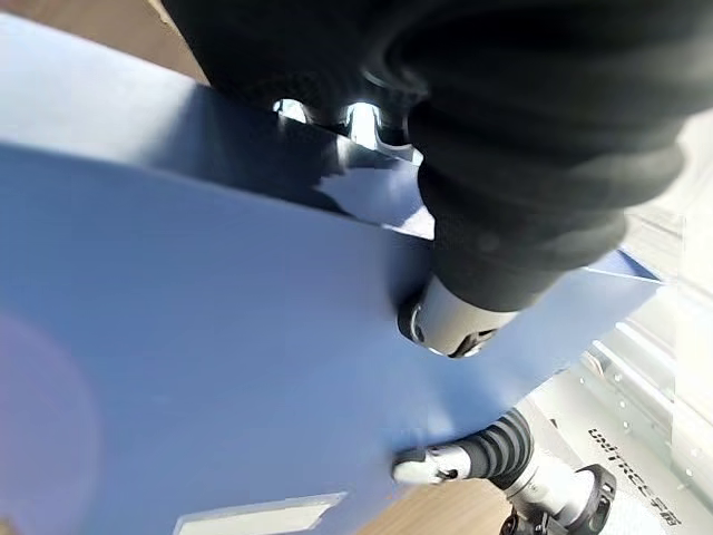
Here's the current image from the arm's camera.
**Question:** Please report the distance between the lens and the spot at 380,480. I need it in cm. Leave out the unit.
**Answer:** 23

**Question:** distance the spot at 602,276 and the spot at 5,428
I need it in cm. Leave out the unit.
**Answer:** 20

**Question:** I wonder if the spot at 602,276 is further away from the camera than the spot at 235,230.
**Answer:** yes

